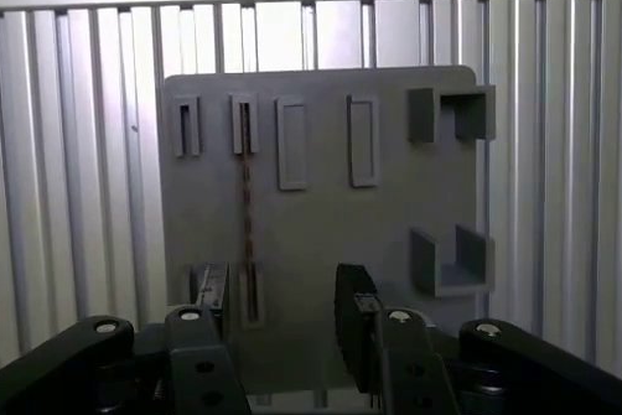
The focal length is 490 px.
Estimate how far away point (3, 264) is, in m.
0.32
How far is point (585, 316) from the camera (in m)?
0.35
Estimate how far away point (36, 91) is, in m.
0.31
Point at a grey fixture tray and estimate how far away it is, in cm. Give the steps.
Position in the image: (363, 157)
Edges: (325, 71), (335, 384)
Size in pixels = sqrt((335 - 325)**2 + (384 - 71)**2) = 313 px
Physical size ~ 21.3 cm
Depth = focal length * physical size / size in pixels = 490 * 21.3 / 313 = 33.3 cm
